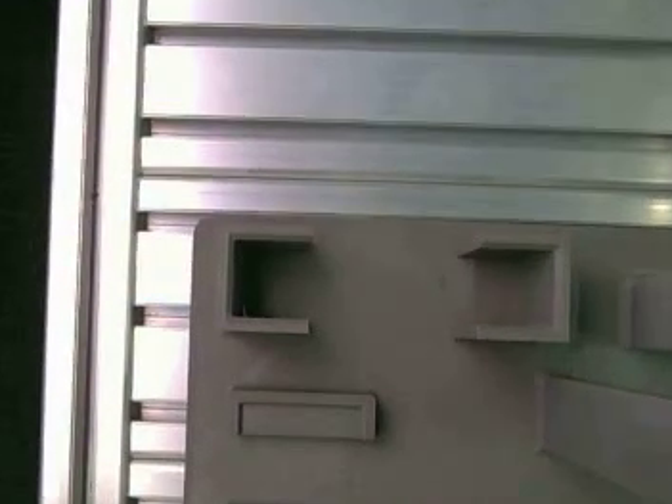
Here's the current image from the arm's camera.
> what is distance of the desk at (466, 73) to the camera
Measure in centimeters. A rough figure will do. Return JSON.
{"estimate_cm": 33}
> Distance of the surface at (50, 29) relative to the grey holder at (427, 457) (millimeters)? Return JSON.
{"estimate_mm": 1068}
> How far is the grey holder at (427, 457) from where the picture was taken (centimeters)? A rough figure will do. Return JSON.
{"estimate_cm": 31}
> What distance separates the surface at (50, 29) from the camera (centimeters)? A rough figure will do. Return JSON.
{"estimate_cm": 116}
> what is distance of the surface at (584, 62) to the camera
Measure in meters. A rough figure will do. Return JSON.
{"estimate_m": 0.33}
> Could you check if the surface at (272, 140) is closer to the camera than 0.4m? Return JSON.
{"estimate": true}
